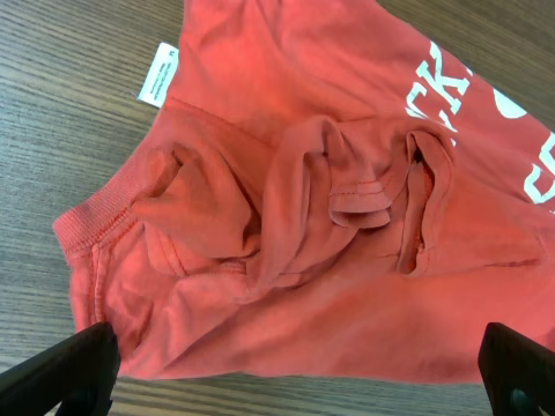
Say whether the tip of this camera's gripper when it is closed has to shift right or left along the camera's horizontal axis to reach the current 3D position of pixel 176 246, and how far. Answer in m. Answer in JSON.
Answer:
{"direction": "left", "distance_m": 0.056}

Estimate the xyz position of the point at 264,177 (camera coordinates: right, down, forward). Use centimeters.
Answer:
(-0.7, -1.7, 20.8)

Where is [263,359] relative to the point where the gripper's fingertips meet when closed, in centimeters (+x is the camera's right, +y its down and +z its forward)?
(-1.3, 4.9, 10.9)

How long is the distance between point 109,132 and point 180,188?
0.146 feet

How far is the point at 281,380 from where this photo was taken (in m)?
0.213

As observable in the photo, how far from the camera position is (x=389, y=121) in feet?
0.711

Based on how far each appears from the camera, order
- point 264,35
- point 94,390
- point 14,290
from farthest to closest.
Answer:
point 264,35 → point 14,290 → point 94,390

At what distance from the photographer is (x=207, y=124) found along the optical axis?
0.203 metres

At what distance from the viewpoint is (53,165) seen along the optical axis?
185 mm

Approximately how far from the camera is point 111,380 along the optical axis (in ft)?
0.314

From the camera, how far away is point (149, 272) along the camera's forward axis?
0.193 meters

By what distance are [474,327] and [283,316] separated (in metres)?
0.131

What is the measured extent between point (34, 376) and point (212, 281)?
0.411ft

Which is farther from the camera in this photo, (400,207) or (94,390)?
(400,207)

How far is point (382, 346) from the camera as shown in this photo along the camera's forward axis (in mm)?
224

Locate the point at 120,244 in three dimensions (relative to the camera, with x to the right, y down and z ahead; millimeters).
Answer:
(-77, 18, 191)

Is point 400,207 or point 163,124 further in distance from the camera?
point 400,207

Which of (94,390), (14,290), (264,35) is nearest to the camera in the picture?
(94,390)

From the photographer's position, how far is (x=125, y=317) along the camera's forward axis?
19.1 cm

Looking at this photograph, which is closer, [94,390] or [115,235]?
[94,390]

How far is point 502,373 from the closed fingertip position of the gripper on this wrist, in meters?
0.048

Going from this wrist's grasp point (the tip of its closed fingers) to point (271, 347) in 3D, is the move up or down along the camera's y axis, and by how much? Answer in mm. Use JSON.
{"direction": "down", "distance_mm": 42}

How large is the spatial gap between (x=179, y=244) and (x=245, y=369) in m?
0.076

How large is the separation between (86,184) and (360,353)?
0.176 meters

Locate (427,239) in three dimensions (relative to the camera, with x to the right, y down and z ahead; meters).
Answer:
(0.089, 0.019, 0.218)

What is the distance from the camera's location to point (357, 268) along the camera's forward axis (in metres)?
0.217

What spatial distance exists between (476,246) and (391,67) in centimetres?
12.4
